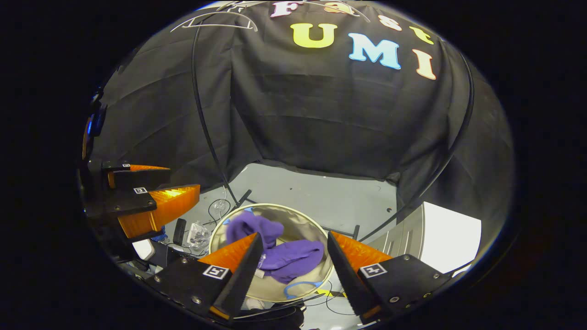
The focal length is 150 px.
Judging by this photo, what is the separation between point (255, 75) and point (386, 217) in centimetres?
155.4

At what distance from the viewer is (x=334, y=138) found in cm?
101.1

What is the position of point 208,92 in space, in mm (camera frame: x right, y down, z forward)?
(-592, -595, 759)

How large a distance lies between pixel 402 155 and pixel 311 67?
1.012 m

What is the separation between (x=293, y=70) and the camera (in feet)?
2.449

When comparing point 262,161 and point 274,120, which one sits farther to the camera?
point 262,161

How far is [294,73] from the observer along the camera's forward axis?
0.758 m

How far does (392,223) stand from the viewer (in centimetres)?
86.4

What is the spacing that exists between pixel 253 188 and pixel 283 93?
2.836 ft

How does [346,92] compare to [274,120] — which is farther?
[274,120]

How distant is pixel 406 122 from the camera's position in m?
0.770

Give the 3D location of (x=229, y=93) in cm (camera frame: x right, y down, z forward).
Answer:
(-50.4, -66.3, 91.9)

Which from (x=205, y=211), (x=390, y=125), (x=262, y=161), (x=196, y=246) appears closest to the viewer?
(x=196, y=246)

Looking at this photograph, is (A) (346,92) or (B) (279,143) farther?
(B) (279,143)

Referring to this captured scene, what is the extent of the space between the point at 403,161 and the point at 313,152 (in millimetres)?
790

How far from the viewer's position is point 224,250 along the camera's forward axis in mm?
97

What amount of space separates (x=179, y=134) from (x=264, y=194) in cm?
83.1

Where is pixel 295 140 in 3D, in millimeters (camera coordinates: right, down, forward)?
(8, -236, 1089)

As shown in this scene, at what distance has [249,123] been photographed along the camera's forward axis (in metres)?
1.056

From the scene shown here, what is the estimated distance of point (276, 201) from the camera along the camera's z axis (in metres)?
1.095

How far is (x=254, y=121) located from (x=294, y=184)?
2.136 feet

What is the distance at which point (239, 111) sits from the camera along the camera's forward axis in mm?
1002

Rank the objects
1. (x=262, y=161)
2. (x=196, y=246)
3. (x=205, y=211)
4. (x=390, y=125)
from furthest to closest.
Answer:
(x=262, y=161) → (x=205, y=211) → (x=390, y=125) → (x=196, y=246)
